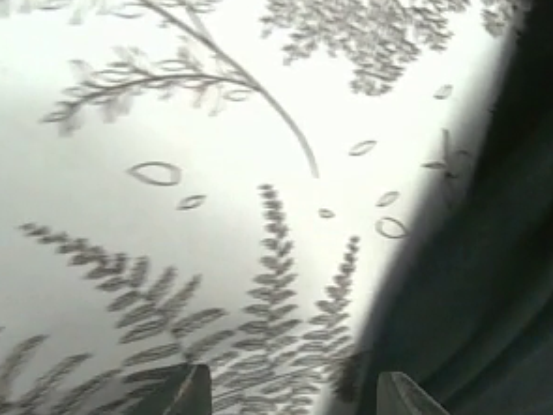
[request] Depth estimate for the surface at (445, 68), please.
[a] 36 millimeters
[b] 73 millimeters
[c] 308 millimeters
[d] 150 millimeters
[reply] [d]
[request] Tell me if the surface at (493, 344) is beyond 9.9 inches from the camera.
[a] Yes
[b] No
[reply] [b]
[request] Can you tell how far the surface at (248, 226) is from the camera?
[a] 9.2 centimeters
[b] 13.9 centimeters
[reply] [b]
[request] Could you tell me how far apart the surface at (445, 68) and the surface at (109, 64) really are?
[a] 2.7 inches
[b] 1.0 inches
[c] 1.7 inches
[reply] [a]
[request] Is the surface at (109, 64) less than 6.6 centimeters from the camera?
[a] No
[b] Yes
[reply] [a]
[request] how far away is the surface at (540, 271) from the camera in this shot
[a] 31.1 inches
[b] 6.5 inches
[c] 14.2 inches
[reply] [b]
